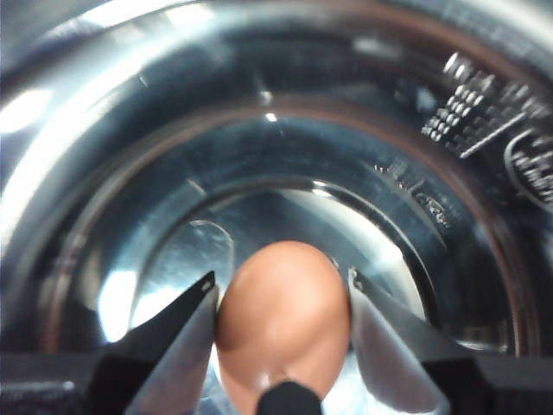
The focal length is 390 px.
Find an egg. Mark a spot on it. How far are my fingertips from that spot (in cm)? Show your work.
Where the fingertips would meet: at (283, 281), depth: about 13.4 cm
Egg: at (282, 316), depth: about 10.8 cm
Forward = object depth - fingertip depth = 10.8 - 13.4 = -2.6 cm
Right of the fingertips: about 0.0 cm
Down from the fingertips: about 0.5 cm
Straight-line distance = sqrt(forward^2 + right^2 + down^2) = sqrt((-2.6)^2 + 0.0^2 + 0.5^2) = 2.6 cm
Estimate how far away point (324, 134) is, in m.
0.163
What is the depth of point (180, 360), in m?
0.092
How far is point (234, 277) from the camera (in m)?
0.125
